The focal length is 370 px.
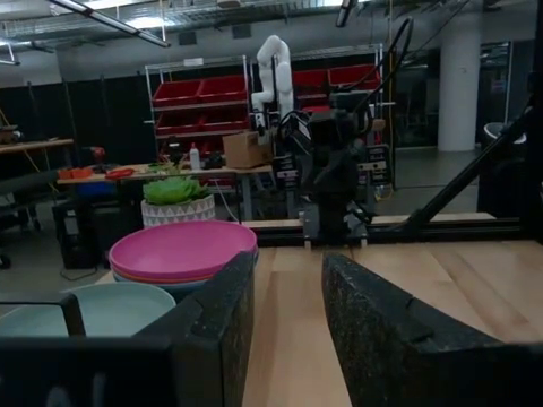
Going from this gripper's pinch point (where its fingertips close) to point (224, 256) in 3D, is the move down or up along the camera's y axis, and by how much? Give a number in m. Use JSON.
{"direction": "down", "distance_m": 0.051}

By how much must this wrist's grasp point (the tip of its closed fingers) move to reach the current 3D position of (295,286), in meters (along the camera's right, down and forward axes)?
(0.030, 0.108, 0.456)

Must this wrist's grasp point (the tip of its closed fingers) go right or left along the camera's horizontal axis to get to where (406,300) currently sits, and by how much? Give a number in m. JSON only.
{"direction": "right", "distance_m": 0.020}

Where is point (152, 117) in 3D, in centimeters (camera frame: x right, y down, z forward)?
(-150.4, -108.8, 456.1)

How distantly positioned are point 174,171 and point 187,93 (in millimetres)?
1849

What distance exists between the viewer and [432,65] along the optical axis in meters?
4.908

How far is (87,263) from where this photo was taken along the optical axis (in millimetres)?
3041

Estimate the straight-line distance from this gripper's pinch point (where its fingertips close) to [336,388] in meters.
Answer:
0.290

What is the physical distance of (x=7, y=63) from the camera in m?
4.674

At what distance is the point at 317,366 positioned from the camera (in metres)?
0.379

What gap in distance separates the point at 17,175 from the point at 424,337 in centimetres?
441.5

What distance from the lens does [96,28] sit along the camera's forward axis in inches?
182.35

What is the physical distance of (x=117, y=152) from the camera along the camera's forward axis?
15.267 feet

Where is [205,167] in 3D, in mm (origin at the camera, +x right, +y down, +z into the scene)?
(-562, -301, 3086)

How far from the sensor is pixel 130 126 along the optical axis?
4638mm

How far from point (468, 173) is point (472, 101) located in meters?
4.962

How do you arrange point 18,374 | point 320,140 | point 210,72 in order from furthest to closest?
point 210,72
point 320,140
point 18,374

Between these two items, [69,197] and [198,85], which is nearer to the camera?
[69,197]

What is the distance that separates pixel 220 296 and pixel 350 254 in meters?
0.623

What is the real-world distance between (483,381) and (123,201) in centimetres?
332.8

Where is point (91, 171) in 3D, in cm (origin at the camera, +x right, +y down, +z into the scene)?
(-164.4, -29.4, 327.5)

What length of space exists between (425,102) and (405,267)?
4.971 metres

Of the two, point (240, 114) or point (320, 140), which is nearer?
point (320, 140)

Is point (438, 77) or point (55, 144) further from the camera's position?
point (438, 77)

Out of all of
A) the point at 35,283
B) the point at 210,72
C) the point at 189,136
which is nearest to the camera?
the point at 35,283

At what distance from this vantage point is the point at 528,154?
26.37 inches

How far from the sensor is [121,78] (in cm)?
456.8
